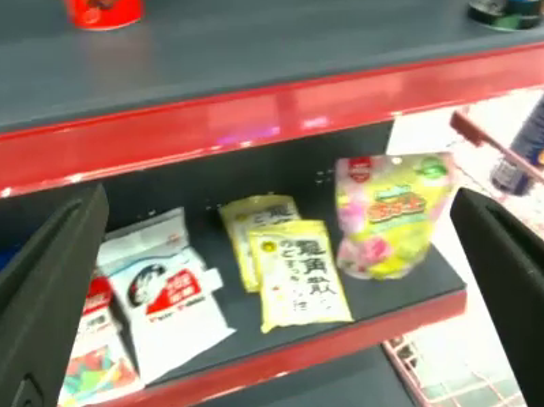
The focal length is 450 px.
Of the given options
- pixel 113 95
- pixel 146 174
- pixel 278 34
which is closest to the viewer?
pixel 113 95

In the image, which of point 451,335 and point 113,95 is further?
point 451,335

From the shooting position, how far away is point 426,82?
1.187 ft

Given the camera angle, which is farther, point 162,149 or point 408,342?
point 408,342

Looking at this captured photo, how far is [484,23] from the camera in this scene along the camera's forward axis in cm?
40.0

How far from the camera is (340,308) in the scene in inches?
25.70

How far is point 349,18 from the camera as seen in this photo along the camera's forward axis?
40.8 cm

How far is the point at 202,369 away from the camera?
589 millimetres

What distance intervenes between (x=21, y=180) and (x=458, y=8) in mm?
398

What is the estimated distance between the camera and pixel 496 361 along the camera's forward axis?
1.172m

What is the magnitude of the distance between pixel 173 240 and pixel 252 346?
0.201 meters

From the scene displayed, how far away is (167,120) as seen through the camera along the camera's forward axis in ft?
0.998

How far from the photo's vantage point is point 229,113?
318 mm

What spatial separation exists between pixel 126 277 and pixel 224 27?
38.9 centimetres

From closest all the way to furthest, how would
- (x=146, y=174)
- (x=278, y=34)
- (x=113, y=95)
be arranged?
(x=113, y=95)
(x=278, y=34)
(x=146, y=174)

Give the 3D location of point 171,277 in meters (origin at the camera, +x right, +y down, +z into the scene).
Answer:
(-0.146, 0.108, 0.638)

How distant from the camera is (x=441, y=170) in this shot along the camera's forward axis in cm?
63.3

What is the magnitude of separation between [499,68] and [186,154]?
0.875 ft

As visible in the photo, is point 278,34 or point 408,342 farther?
point 408,342

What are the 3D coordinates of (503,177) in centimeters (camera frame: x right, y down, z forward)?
(36.2, -3.9, 72.3)

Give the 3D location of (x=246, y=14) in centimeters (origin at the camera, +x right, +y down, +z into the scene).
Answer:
(-2.4, -17.4, 42.0)

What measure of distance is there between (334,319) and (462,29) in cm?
40.9

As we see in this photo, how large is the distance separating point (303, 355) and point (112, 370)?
26.3 cm
